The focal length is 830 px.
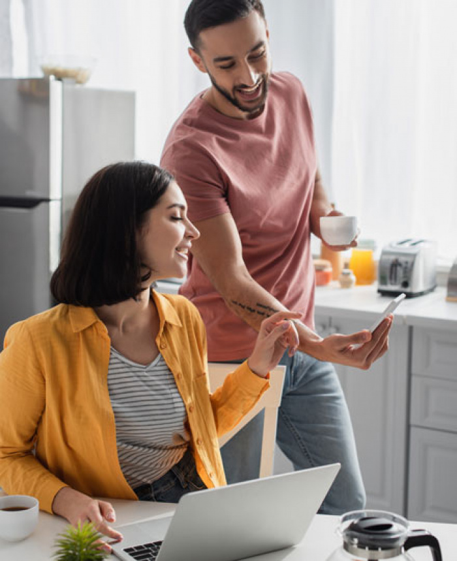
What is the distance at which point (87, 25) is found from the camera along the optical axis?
3.74 meters

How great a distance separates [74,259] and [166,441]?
38cm

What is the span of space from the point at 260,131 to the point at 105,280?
0.65 m

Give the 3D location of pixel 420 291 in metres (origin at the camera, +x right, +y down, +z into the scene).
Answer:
(0.66, 0.04, 2.83)

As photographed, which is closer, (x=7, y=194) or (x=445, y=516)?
(x=445, y=516)

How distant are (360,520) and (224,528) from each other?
225mm

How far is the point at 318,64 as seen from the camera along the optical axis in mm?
3203

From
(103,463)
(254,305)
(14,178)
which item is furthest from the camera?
(14,178)

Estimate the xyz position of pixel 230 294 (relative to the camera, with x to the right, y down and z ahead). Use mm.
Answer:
(4, 31, 1805)

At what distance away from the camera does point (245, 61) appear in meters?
1.81

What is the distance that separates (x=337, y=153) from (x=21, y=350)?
2063 millimetres

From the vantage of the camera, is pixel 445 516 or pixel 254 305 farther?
pixel 445 516

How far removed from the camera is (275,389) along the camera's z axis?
5.69 feet

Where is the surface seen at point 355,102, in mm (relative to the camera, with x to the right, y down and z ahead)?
(487, -681, 3166)

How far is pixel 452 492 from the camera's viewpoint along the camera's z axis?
258cm

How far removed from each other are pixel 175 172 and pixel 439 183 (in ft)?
4.92

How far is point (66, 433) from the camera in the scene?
1.43 m

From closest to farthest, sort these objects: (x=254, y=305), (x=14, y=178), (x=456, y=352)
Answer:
(x=254, y=305), (x=456, y=352), (x=14, y=178)

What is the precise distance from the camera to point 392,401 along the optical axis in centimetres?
265

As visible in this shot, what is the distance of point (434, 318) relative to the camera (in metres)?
2.48

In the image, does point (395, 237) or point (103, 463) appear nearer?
point (103, 463)

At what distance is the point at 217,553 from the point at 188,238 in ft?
2.23

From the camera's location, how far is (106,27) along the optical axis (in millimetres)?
3688
